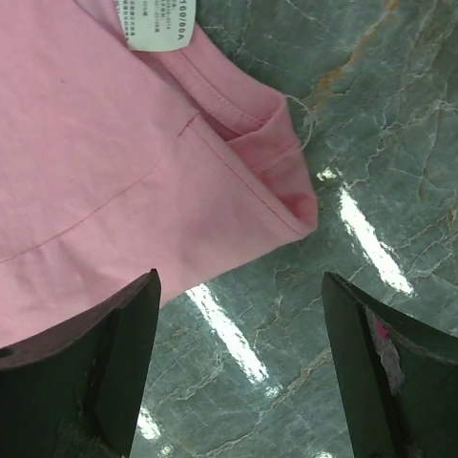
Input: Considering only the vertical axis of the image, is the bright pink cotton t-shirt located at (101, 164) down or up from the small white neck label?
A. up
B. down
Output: B
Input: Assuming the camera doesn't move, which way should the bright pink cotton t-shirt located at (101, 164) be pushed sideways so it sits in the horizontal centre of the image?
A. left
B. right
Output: B
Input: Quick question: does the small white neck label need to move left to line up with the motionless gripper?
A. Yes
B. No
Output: B
